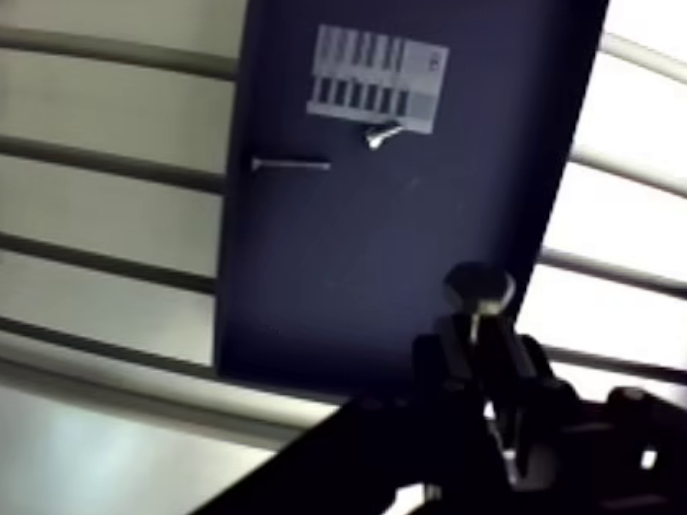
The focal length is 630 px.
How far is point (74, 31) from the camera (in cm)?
22.7
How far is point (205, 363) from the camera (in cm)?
30.6
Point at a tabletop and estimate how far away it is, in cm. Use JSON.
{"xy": [31, 146], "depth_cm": 25.6}
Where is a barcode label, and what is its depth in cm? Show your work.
Location: (377, 76)
Endpoints: (313, 68), (441, 90)
Apparent size = √((441 - 313)² + (90 - 68)²) = 130 px
Real size ≈ 5.0 cm
Distance = focal length · real size / apparent size = 630 · 5.0 / 130 = 24.2 cm
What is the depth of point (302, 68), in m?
0.23
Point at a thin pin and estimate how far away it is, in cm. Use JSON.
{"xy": [291, 164], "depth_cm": 24.6}
